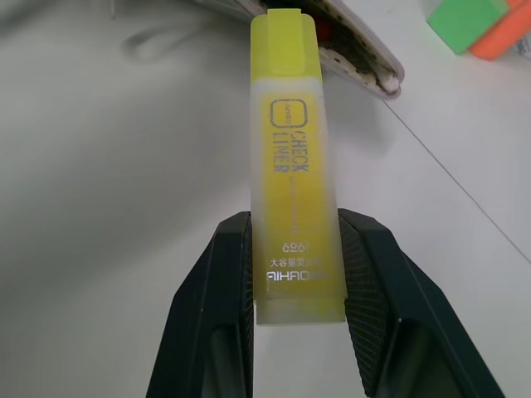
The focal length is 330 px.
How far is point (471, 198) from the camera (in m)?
0.273
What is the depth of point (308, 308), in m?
0.080
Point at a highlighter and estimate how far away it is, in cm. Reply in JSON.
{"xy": [299, 288], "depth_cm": 8.1}
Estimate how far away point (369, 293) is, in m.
0.067
